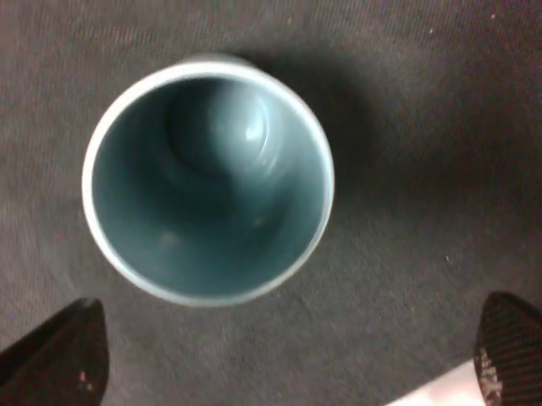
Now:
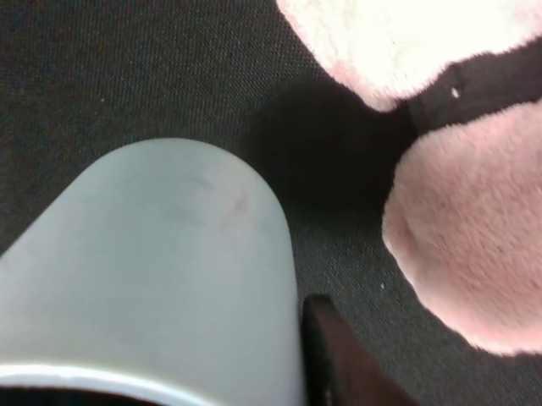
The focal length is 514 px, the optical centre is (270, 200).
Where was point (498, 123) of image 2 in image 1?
out of view
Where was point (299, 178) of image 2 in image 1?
out of view
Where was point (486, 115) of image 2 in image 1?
out of view
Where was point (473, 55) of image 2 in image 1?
out of view
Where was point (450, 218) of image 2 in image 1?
out of view
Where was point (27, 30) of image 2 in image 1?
out of view
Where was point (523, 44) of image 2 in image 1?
out of view
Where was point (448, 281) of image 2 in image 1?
out of view
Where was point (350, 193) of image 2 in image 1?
out of view
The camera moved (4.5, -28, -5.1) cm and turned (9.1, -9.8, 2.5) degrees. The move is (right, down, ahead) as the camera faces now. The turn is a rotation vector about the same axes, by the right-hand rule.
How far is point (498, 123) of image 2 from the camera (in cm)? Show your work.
Same point in image 1: out of view, so can't triangulate
Depth ≈ 17.0 cm
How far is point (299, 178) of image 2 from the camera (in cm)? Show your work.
Same point in image 1: out of view, so can't triangulate
Depth ≈ 24.1 cm
